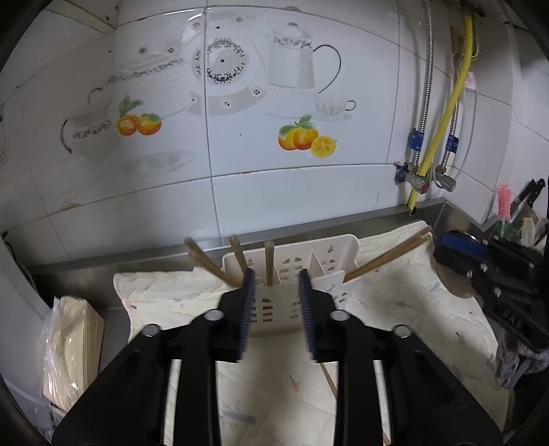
Q1. Say the depth of the surface at x=253, y=326. Use centimetres.
A1. 29.5

Q2. Say the depth of the cream utensil holder at x=292, y=260. Use centimetres.
A2. 31.1

Q3. Say the depth of the surface at x=311, y=69. Use centimetres.
A3. 24.2

Q4. Say the depth of the surface at x=269, y=85. Use centimetres.
A4. 24.2

Q5. Say the depth of the surface at x=241, y=78. Use centimetres.
A5. 22.6

Q6. Say the depth of the surface at x=259, y=223. Use centimetres.
A6. 36.3

Q7. How far off is the surface at x=290, y=160 from whoever took this picture in centimetres?
A7. 31.6

Q8. What's the range from the camera to the surface at x=314, y=206 in centimetres?
A8. 38.1

